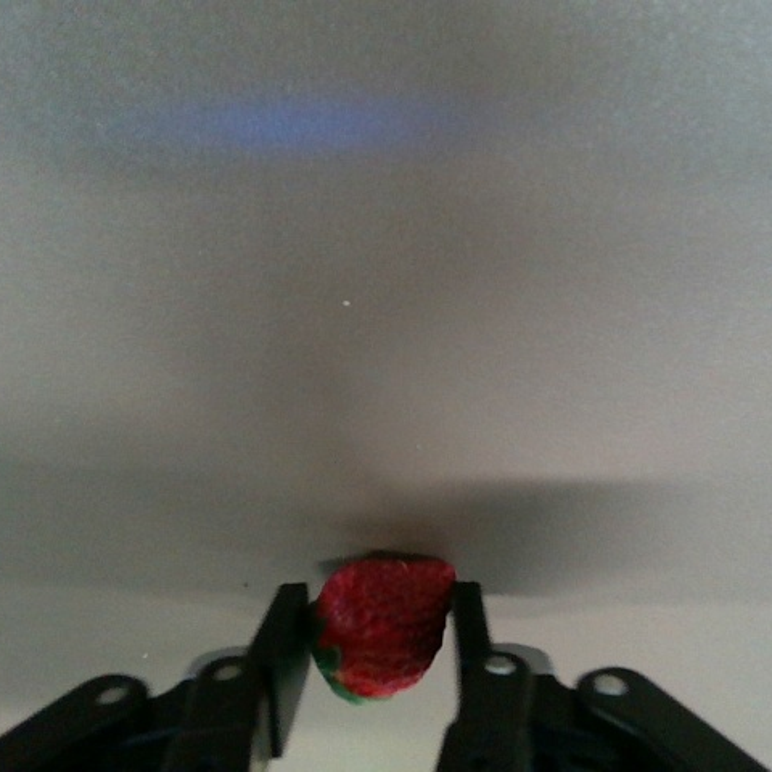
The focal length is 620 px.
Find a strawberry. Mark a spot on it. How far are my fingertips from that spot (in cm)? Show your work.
Where the fingertips would meet: pixel (379, 615), depth ≈ 16.4 cm
Strawberry: pixel (381, 607), depth ≈ 14.3 cm
Ahead = object depth − fingertip depth = 14.3 − 16.4 = -2.1 cm
Right of the fingertips ≈ 0.2 cm
Down from the fingertips ≈ -1.0 cm
Straight-line distance = √(ahead² + right² + down²) = √((-2.1)² + 0.2² + (-1.0)²) = 2.3 cm
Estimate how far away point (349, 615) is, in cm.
14.2
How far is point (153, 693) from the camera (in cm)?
19.9
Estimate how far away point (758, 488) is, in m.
0.14
